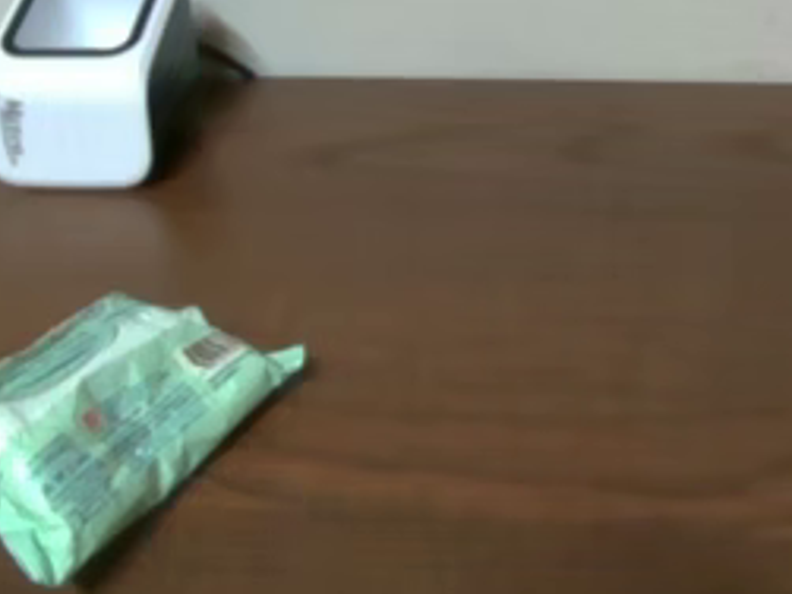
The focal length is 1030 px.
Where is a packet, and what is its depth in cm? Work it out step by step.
Location: (80, 431)
Edges: (45, 338), (182, 482)
Size in pixels = √((182 - 45)² + (482 - 338)²) = 199 px
Physical size ≈ 6.4 cm
Depth = focal length · physical size / size in pixels = 1030 · 6.4 / 199 = 33.1 cm
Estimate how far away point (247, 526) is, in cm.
31.8
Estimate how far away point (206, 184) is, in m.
0.508
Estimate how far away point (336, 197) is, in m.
0.494
